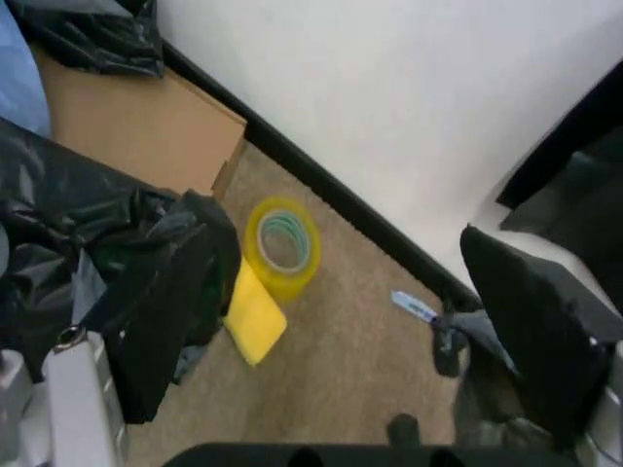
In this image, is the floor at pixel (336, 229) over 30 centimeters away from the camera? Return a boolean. True
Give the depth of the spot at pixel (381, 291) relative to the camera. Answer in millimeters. 576 millimeters
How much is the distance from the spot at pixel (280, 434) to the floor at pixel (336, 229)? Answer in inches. 11 inches
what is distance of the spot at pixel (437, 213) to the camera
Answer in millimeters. 526 millimeters
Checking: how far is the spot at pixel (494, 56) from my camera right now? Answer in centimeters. 37 centimeters
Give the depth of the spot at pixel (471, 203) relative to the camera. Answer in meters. 0.49 meters
